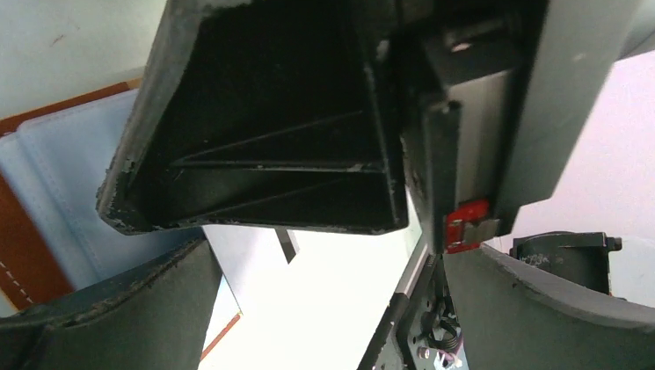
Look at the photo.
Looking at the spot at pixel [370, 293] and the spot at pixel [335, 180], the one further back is the spot at pixel [370, 293].
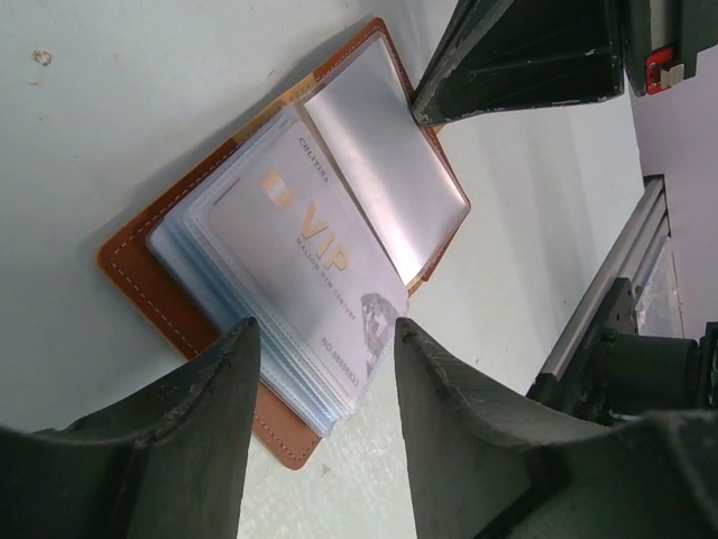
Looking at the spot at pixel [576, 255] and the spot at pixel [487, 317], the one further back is the spot at pixel [576, 255].
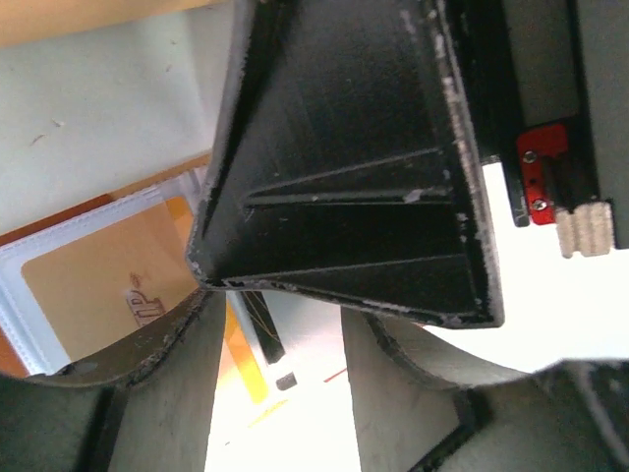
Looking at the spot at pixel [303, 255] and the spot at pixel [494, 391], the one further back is the spot at pixel [303, 255].
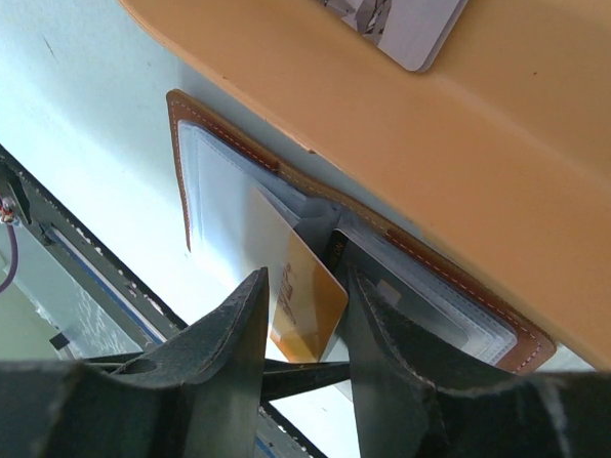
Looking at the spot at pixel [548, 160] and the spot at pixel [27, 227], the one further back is the spot at pixel [27, 227].
